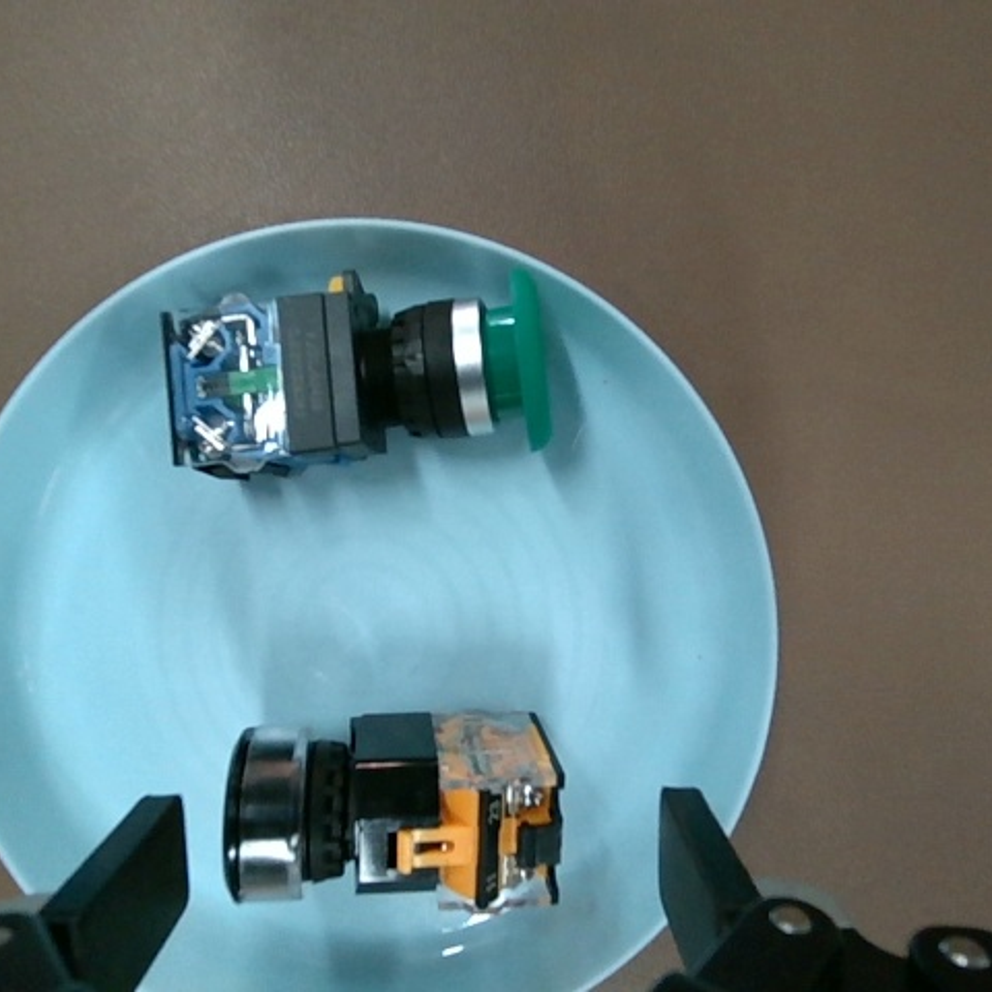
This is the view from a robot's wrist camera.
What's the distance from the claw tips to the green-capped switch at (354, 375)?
It's 89 mm.

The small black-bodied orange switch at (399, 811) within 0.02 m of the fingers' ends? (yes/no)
yes

